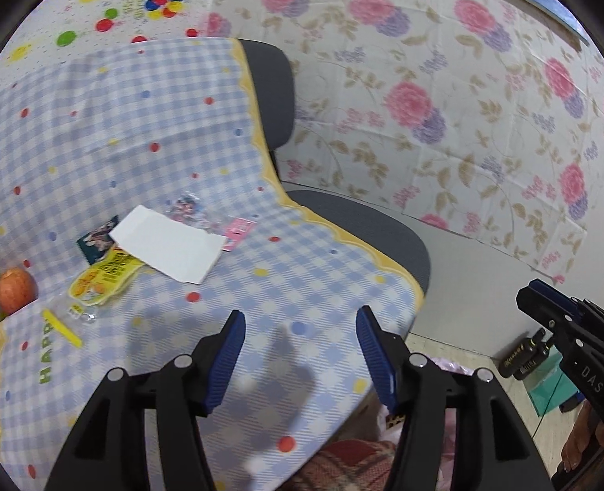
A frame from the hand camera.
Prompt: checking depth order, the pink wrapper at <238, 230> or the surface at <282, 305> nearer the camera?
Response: The surface at <282, 305>

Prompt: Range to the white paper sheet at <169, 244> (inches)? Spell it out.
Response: Eleven inches

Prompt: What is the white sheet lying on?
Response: The blue checked cloth

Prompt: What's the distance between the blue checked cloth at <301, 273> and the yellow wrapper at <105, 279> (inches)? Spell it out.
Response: Nine inches

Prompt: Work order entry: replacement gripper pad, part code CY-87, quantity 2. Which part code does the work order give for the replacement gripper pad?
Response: The part code for the replacement gripper pad is CY-87.

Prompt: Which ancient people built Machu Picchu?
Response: The Inca

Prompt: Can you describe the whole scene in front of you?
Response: A blue and white checked cloth with coloured dots and a yellow edge covers a surface, with a white sheet, several small wrappers and a round reddish fruit on it. Behind it are a dark chair and a wall covering printed with pink and purple flowers. Black gripper fingers show at the bottom, and part of another black robot arm is at the right.

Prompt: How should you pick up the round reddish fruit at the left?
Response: Close the gripper gently around its sides so that it doesn't bruise or roll away.

